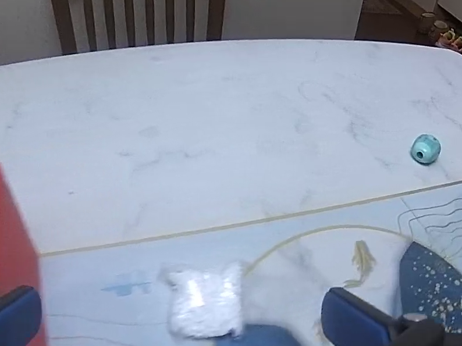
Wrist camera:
Tell me if the small white crumpled packet @ (206, 308) would slide into a 8.1 cm opening without touching the sides. (Y/N)

Y.

In this picture, how far from the camera is the small white crumpled packet @ (206, 308)?

About 28.9 cm.

Report the point-to-point distance between the red-walled cardboard box @ (16, 253) and the small white crumpled packet @ (206, 308).

About 13.2 cm.

